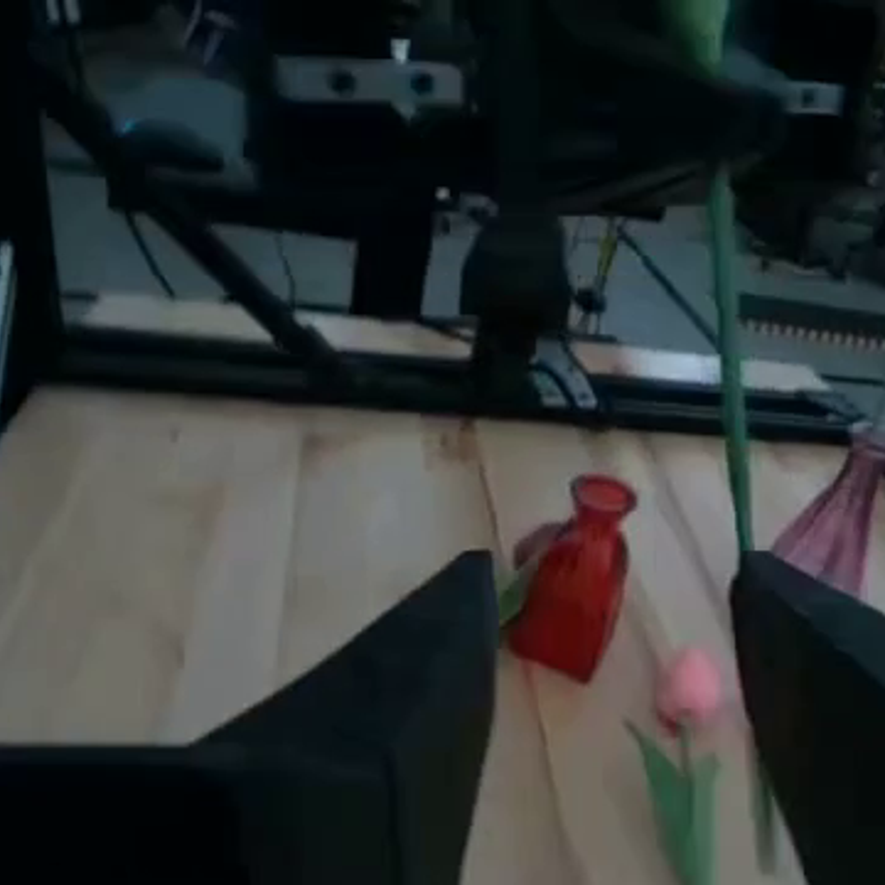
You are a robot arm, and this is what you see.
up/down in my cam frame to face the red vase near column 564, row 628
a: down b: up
a
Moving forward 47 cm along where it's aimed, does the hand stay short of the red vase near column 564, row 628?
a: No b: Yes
a
